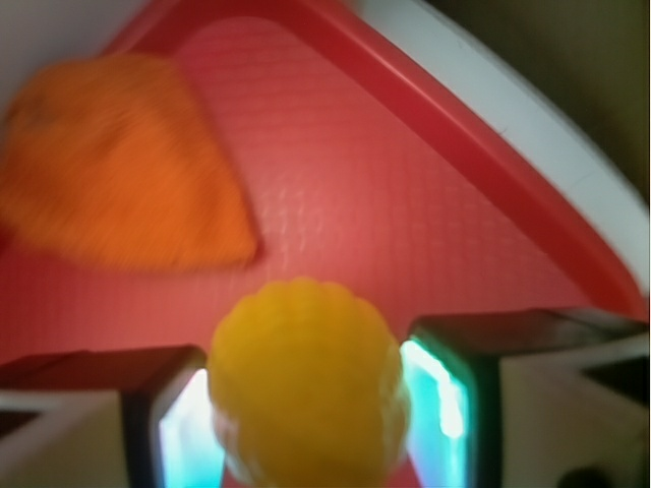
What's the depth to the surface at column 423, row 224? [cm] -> Approximately 16.5 cm.
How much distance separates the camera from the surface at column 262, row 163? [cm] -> 16.6 cm from the camera.
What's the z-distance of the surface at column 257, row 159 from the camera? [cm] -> 16.6 cm or so.
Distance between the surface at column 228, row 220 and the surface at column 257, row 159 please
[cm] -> It's about 3.4 cm.
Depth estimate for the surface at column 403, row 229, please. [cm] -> Close to 16.5 cm.
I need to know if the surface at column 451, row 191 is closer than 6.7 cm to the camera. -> no
